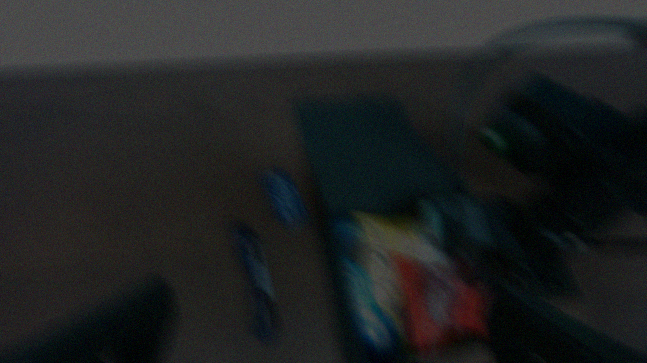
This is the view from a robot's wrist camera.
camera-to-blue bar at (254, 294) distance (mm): 387
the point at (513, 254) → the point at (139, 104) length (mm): 564
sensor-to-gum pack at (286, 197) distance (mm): 458
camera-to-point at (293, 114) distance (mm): 563
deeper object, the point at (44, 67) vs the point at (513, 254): point at (44, 67)
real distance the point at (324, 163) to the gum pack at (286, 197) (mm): 73
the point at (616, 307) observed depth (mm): 469
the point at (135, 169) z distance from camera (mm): 474
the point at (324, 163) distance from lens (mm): 472
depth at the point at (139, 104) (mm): 531
